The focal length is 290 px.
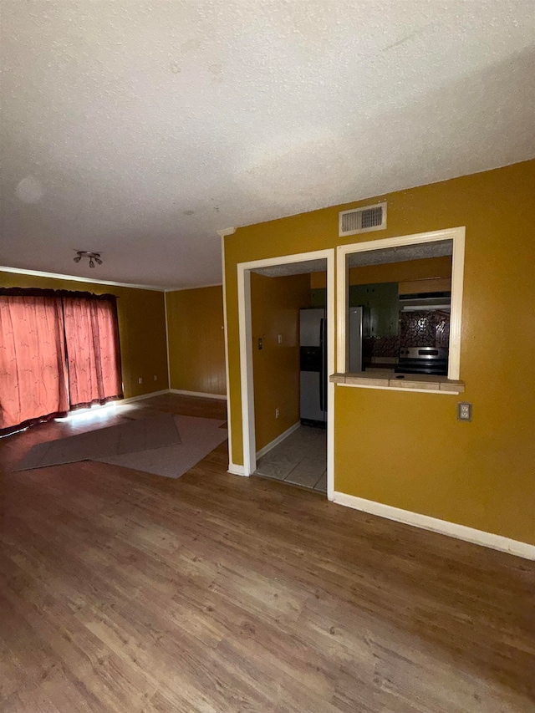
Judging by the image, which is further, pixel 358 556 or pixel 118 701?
pixel 358 556

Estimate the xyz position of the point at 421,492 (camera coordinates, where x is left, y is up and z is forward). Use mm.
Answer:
(-1143, -1010, 2129)

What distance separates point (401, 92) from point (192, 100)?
33.5 inches

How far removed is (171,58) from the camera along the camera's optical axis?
39.1 inches

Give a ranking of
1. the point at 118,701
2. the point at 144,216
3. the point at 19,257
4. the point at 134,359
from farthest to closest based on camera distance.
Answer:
the point at 134,359, the point at 19,257, the point at 144,216, the point at 118,701

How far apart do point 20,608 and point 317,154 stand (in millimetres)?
2978

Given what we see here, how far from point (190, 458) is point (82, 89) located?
3.22 m

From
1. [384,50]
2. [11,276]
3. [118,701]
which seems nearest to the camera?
[384,50]

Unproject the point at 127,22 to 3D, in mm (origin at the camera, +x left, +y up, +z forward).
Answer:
(426, 1016, 873)

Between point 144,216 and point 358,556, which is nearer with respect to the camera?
point 358,556

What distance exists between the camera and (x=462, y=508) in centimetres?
201

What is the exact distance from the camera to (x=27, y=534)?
7.10 ft

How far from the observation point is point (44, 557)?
194 centimetres

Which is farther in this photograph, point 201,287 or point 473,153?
point 201,287

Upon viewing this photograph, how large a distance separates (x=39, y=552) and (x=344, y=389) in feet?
8.15

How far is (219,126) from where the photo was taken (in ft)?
4.42

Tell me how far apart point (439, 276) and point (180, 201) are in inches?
121

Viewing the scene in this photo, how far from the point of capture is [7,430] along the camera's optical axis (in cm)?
427

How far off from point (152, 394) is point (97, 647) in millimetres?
5683

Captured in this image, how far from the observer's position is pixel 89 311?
5.27m

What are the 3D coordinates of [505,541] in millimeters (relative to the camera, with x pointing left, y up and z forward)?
(-1576, -1224, 1903)

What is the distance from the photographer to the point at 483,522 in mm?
1954

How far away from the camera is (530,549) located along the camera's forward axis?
1.84 m
